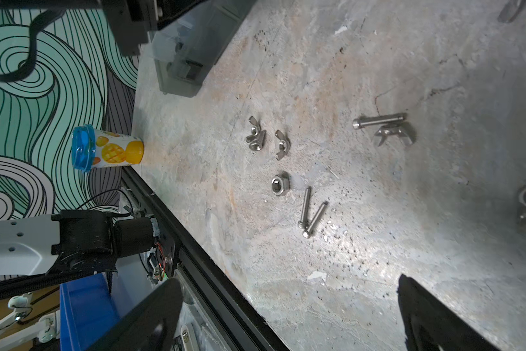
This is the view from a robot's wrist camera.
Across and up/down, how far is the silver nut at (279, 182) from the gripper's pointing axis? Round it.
left 1 cm / down 3 cm
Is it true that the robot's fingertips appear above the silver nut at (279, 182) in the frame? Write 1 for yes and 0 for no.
0
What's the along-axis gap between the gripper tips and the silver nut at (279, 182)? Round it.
13 cm
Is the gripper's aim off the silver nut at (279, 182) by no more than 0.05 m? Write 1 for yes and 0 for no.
1
